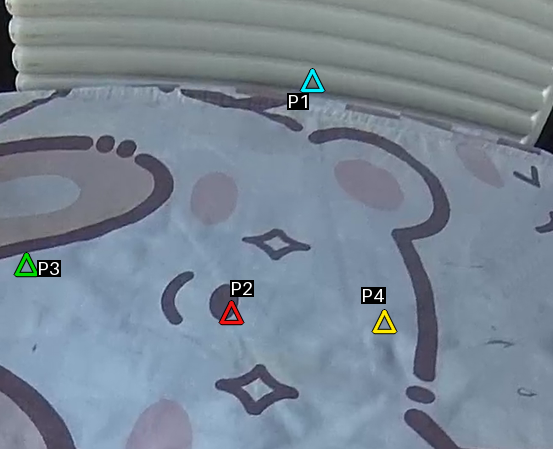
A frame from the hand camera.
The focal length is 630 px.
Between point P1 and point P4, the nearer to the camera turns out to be point P4.
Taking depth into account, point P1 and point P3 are 25.5 centimetres apart.
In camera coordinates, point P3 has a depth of 32.3 centimetres.
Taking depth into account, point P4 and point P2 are 8.1 centimetres apart.
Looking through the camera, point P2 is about 31.4 centimetres away.
